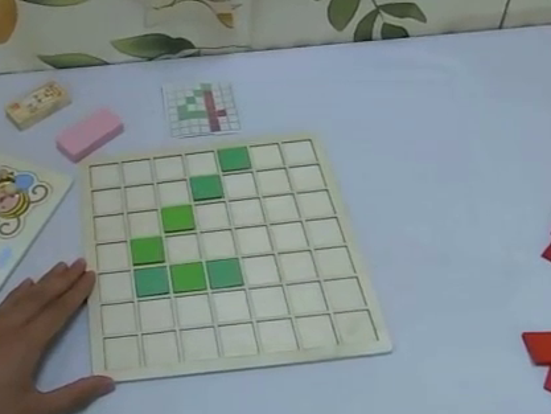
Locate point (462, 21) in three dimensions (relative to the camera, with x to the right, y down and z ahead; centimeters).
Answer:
(18.0, -20.4, 67.0)

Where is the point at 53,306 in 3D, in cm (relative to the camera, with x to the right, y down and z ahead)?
(-16.6, 8.4, 46.0)

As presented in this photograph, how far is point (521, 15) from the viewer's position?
68.3 cm

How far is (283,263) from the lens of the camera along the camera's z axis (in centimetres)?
52.9

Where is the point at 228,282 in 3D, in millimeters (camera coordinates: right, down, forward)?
(-38, 66, 513)

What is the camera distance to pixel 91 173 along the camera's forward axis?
0.556m

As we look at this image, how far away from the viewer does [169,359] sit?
0.476 metres

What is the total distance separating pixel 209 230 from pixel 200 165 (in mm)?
74

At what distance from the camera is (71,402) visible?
1.450 feet

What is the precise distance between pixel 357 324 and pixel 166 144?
0.237m

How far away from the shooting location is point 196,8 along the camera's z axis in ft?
1.925

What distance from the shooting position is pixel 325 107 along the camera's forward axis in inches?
24.27

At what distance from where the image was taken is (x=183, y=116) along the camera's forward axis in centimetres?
60.1

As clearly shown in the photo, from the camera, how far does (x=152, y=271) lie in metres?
0.512

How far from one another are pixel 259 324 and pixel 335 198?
140 millimetres

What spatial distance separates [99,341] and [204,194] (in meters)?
0.165
